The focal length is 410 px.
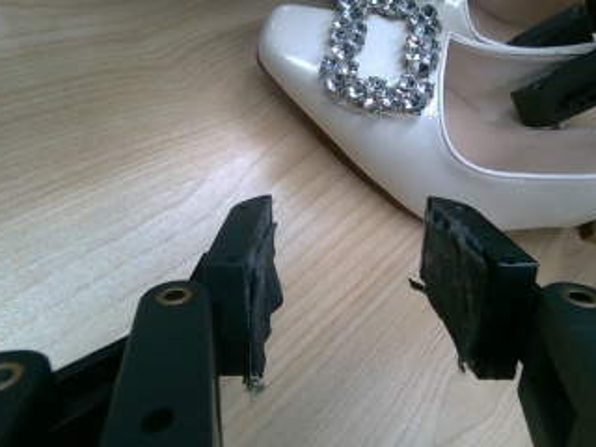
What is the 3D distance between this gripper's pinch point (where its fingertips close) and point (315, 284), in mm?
47

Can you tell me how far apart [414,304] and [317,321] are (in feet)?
0.146

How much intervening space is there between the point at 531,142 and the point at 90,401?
18.8 centimetres

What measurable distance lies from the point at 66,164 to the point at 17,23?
0.058 m

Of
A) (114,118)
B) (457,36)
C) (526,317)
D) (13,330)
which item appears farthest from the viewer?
(457,36)

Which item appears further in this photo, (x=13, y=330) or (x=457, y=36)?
(x=457, y=36)

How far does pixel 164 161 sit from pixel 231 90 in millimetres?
44

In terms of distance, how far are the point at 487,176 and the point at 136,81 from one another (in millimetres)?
137

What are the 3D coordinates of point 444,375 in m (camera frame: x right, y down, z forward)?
(0.058, 0.060, 0.159)

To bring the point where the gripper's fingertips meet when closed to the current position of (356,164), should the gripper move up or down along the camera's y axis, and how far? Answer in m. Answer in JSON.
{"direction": "up", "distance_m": 0.026}

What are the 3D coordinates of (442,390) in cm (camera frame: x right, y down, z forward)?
(5.7, 6.5, 15.6)

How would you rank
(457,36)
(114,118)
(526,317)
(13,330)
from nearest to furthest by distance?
(526,317)
(13,330)
(114,118)
(457,36)

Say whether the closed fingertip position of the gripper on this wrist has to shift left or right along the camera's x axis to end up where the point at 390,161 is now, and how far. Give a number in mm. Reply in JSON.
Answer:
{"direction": "right", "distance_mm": 22}

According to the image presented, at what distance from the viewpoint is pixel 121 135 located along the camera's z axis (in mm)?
146

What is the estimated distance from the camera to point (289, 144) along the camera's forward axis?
0.558 ft

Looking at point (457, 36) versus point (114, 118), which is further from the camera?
point (457, 36)

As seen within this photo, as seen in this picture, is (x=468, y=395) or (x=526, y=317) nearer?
(x=526, y=317)

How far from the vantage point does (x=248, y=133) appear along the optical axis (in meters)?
0.165

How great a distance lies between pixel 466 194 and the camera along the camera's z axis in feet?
0.516

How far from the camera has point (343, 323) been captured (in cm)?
15.1

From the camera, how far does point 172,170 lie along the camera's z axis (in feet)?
0.485

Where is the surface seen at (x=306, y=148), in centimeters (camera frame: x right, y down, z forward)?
(0.4, -3.2, 17.3)

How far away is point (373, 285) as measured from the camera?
16.1cm

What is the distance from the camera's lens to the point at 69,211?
0.131 meters

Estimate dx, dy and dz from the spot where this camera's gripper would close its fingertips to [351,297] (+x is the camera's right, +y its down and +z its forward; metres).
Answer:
(0.008, 0.026, 0.045)

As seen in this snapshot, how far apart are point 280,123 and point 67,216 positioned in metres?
0.088

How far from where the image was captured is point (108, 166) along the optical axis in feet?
0.459
